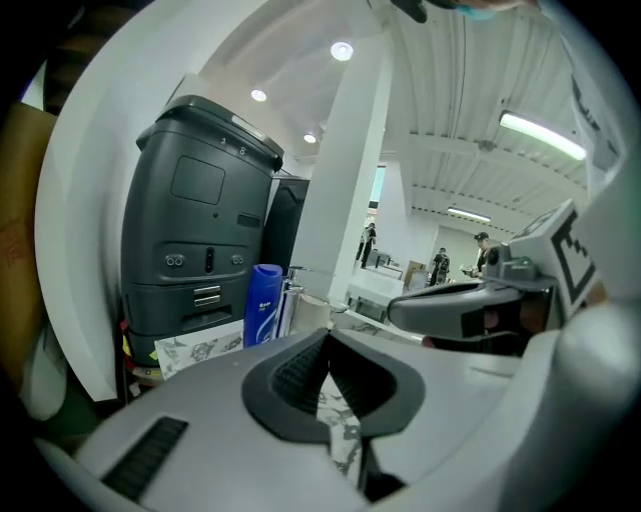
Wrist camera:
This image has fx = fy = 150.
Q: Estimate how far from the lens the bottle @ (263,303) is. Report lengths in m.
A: 0.19 metres
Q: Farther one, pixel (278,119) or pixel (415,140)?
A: pixel (278,119)
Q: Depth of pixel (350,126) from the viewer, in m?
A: 0.56 metres
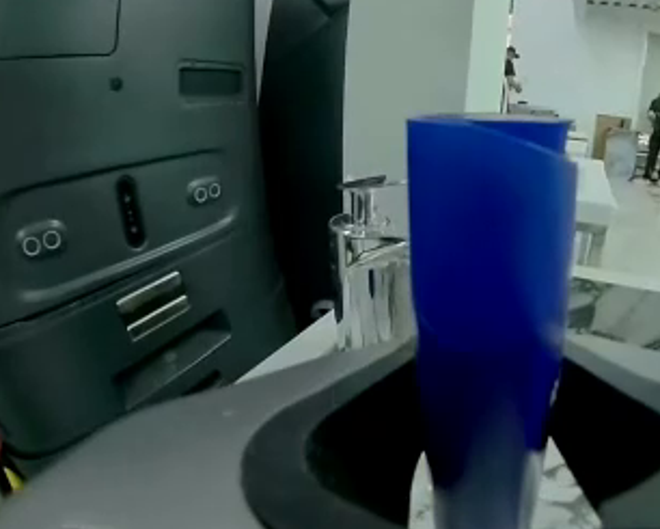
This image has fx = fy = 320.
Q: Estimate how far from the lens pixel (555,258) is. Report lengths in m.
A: 0.06 metres
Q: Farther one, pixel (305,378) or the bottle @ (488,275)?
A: pixel (305,378)
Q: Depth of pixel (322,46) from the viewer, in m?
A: 0.68 metres
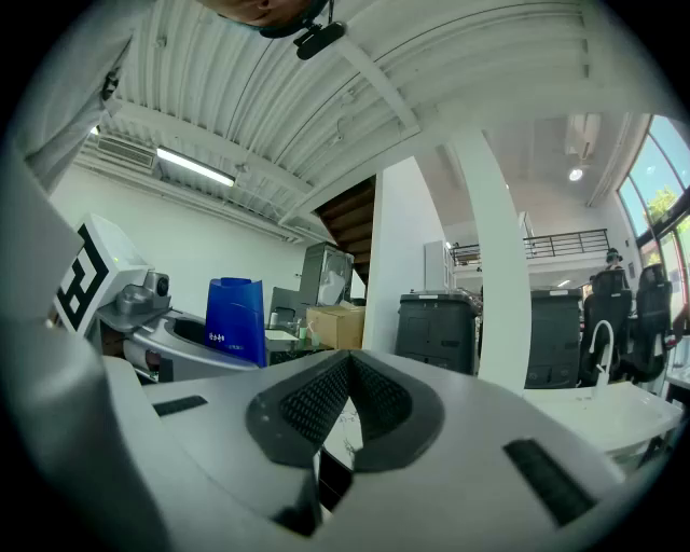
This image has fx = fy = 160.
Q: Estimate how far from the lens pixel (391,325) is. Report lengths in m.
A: 1.45 metres
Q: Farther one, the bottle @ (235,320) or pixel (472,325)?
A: pixel (472,325)
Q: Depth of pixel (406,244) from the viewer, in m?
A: 1.82 metres
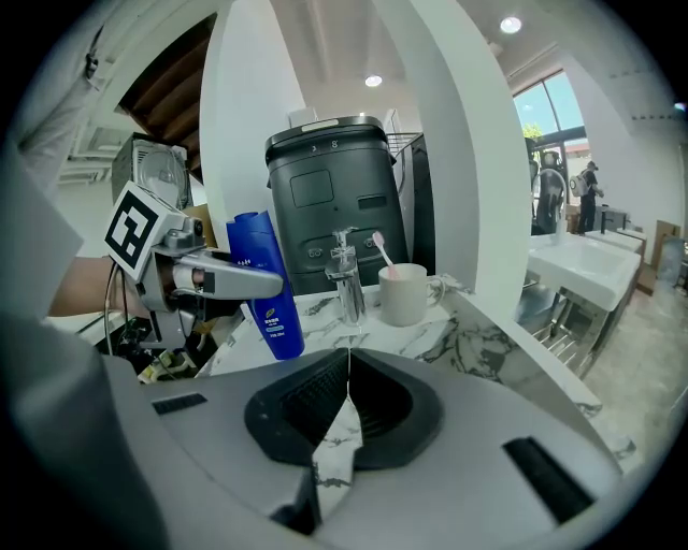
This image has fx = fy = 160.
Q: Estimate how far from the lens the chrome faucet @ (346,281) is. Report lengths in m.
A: 0.28 metres
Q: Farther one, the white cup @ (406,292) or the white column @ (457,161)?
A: the white column
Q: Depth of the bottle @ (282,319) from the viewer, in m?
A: 0.17 metres
